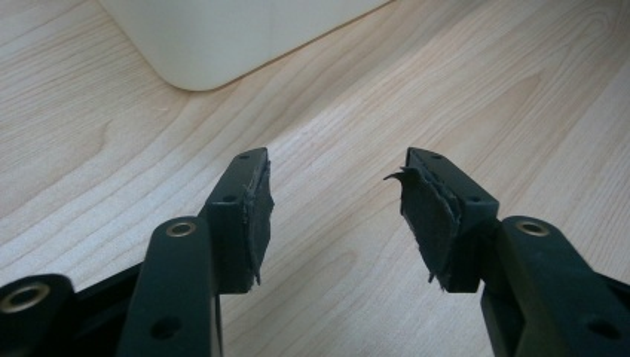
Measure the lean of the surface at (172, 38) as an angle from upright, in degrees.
3°
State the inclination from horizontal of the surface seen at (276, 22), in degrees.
87°
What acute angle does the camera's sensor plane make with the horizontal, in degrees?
27°
